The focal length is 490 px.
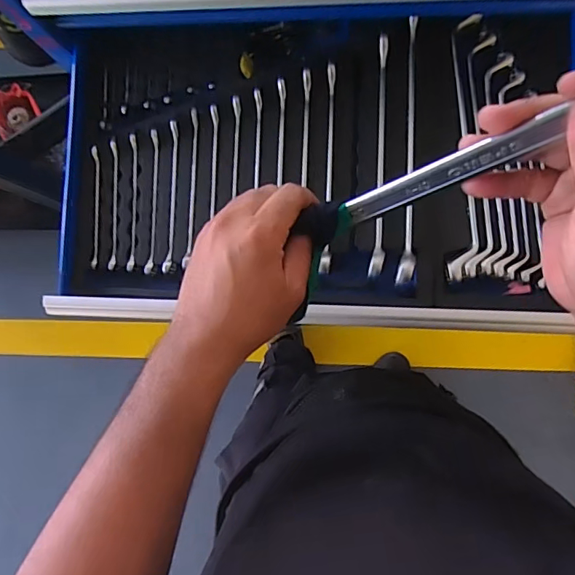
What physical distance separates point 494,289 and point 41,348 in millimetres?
1368

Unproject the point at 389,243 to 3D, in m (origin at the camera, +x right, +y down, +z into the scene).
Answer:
(0.115, -0.050, 0.551)

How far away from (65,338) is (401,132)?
128.9cm

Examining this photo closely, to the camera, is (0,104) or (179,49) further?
(0,104)

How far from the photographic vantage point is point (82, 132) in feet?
1.968

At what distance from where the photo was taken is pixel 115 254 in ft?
1.946

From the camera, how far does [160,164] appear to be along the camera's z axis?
0.591 metres

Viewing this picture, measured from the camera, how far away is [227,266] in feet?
1.010

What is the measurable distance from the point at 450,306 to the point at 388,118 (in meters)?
0.226

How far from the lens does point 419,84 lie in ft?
1.865

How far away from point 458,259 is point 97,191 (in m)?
0.434

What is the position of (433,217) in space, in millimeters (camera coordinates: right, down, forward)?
(161, -78, 541)

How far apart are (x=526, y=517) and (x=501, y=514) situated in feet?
0.051

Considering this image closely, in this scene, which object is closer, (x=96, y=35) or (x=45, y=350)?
(x=96, y=35)

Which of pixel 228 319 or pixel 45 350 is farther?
pixel 45 350

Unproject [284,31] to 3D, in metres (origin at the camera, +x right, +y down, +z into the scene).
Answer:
(-0.003, -0.317, 0.607)

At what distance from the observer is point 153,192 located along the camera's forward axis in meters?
0.592

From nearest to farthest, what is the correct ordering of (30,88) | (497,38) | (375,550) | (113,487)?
(375,550)
(113,487)
(497,38)
(30,88)

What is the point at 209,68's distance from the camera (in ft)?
1.980

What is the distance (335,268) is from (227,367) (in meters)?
0.298

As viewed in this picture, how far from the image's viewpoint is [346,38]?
575mm

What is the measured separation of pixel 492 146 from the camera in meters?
0.269

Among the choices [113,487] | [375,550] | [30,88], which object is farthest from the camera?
[30,88]
